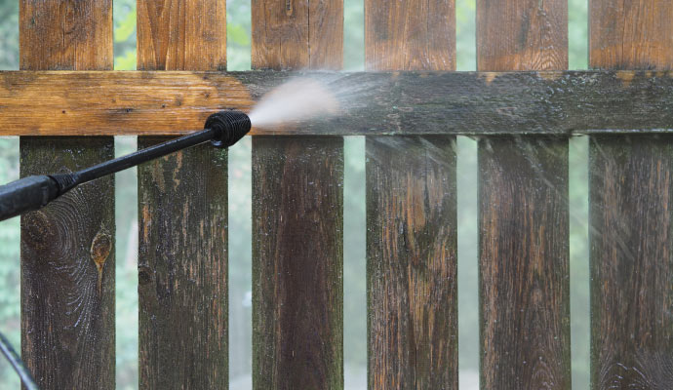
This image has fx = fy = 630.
Input: 20 cm of clearance, enough for the weathered wood plank seen at (297, 263)? Return a boolean.
Output: true
Input: From the camera, how far is the weathered wood plank seen at (297, 263) in centimeters? Roughly is fine. Tell me briefly.
Output: Roughly 83 cm from the viewpoint.
